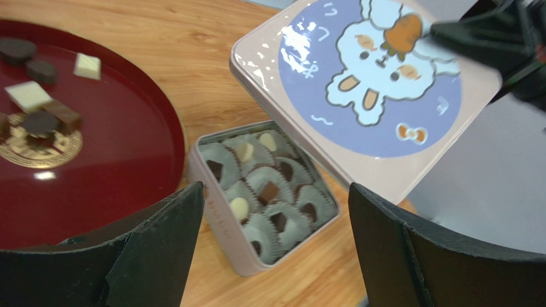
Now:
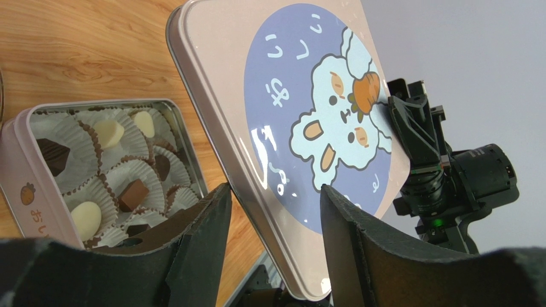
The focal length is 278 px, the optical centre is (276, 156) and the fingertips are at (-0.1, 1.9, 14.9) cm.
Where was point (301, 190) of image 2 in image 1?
[346, 127]
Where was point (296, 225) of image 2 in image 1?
[345, 151]
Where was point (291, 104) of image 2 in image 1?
[322, 72]
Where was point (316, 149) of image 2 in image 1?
[355, 95]
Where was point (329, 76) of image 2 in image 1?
[354, 40]
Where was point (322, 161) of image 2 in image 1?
[364, 103]
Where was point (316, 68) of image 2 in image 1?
[339, 39]
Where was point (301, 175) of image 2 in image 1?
[344, 118]
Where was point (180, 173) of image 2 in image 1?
[302, 175]
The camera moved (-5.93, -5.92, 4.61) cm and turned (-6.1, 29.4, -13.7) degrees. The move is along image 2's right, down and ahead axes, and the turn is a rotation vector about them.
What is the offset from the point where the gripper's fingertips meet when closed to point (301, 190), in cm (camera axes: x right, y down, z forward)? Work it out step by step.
Same point in image 1: (346, 127)
Lens distortion: small
Without the rotation = (346, 127) rotated by (6.1, -29.4, 13.7) degrees = (210, 97)
Parallax in y = 97 - 190 = -93 px
Pixels from centre = 97 - 156 = -59 px
Depth = (focal length * move down - pixels from centre * move ahead) / parallax = (278 * (-5.92) - (-59) * 4.61) / (-93) = (-1645.76 - (-271.99)) / (-93) = -1373.77 / (-93) = 14.8 cm
Right of the camera = (x - centre x) * depth / focal length = (301 - 276) * 14.8 / 278 = 1.3 cm
Down from the camera = (y - centre y) * depth / focal length = (190 - 156) * 14.8 / 278 = 1.8 cm
Offset = (right, down, depth) - fingertips = (1.3, 1.8, 14.8) - (-0.1, 1.9, 14.9) = (1.4, -0.1, -0.1) cm
Is that point where the fingertips would close? yes
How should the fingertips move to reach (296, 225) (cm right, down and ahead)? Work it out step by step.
Same point in image 1: (345, 151)
Lens distortion: small
Without the rotation = (345, 151) rotated by (6.1, -29.4, 13.7) degrees = (203, 120)
Parallax in y = 120 - 225 = -105 px
Pixels from centre = 120 - 156 = -36 px
Depth = (focal length * move down - pixels from centre * move ahead) / parallax = (278 * (-5.92) - (-36) * 4.61) / (-105) = (-1645.76 - (-165.96)) / (-105) = -1479.8 / (-105) = 14.1 cm
Right of the camera = (x - centre x) * depth / focal length = (296 - 276) * 14.1 / 278 = 1.0 cm
Down from the camera = (y - centre y) * depth / focal length = (225 - 156) * 14.1 / 278 = 3.5 cm
Offset = (right, down, depth) - fingertips = (1.0, 3.5, 14.1) - (-0.1, 1.9, 14.9) = (1.1, 1.6, -0.8) cm
Is that point where the fingertips would close? yes
